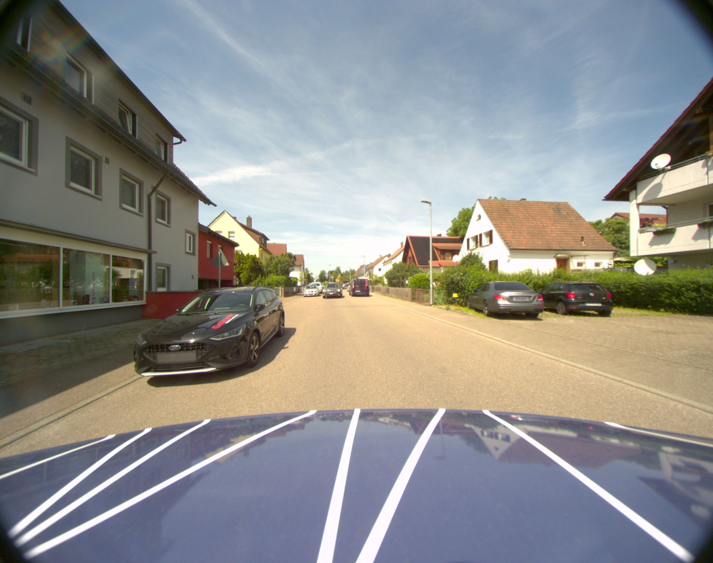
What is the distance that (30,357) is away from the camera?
5430 millimetres

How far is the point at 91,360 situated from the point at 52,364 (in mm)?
563

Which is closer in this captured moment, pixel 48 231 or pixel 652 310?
pixel 48 231

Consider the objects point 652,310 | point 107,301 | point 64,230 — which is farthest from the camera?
point 652,310

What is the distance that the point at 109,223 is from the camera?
8670 millimetres

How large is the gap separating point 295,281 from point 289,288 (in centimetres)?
565

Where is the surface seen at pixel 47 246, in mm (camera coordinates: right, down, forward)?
(-8170, -1006, 6596)

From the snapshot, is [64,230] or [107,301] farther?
[107,301]

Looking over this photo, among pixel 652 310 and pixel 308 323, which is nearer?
pixel 308 323

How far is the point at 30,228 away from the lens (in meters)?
6.30

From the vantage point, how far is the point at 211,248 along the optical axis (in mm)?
16855

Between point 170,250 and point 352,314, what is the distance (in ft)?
31.0

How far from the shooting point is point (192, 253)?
47.2 feet

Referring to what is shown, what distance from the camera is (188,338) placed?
407cm

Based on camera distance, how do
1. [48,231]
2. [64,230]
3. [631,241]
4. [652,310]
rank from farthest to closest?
1. [631,241]
2. [652,310]
3. [64,230]
4. [48,231]

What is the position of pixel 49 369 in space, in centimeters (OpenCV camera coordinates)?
(-603, 168, 490)

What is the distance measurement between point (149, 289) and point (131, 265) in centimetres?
117

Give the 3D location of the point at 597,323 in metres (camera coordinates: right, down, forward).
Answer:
(8.86, 1.46, 9.25)

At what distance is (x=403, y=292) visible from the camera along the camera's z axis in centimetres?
2124

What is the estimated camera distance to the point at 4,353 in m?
5.63

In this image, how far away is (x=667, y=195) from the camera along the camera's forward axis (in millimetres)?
11787

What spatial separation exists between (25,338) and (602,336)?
15.3 metres

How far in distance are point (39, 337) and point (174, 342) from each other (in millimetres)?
6125
